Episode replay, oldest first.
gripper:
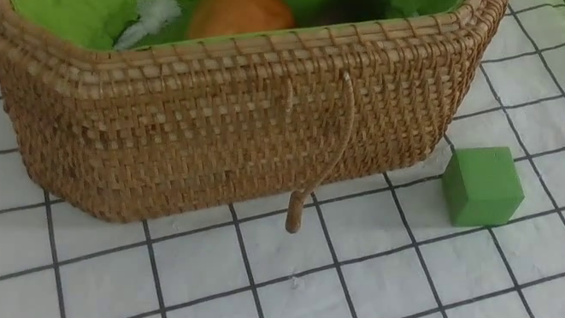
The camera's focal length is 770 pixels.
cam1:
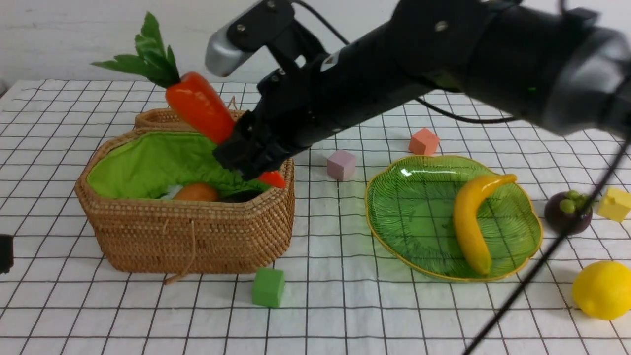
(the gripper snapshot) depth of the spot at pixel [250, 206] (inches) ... 18.2
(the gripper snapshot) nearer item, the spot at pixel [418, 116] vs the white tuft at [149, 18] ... spot at pixel [418, 116]
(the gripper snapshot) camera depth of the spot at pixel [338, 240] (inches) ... 18.0
